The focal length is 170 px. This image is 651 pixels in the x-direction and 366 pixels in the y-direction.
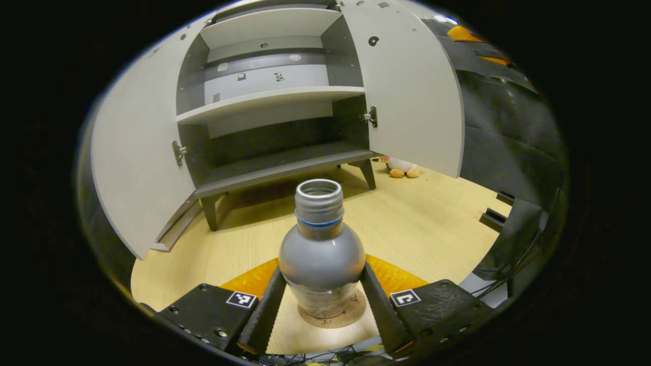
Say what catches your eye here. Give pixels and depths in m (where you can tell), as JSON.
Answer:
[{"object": "cabinet", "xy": [274, 101]}, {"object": "bottle", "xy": [321, 256], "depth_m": 0.089}, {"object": "round cork coaster", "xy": [346, 319]}]

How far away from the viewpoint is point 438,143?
207 mm

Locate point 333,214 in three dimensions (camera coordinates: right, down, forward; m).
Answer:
(0.005, 0.017, 0.087)

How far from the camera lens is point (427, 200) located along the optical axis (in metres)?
0.352

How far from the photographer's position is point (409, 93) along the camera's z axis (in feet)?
0.714

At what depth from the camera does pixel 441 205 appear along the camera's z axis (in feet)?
1.065

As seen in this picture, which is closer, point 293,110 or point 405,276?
point 405,276

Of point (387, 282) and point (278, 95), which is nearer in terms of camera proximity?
point (387, 282)

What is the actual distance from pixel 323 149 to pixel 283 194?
189 millimetres

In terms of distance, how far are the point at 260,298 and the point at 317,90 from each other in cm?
37.6

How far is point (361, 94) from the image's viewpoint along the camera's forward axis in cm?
34.7

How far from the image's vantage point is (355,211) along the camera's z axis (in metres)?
0.356

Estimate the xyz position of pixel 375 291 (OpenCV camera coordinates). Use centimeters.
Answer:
(3.3, 7.7, 8.0)

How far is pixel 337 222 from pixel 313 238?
0.019 metres

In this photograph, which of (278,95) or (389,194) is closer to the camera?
(278,95)

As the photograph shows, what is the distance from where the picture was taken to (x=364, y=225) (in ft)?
1.010

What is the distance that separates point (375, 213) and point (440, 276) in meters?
0.210

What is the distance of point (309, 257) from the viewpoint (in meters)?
0.090
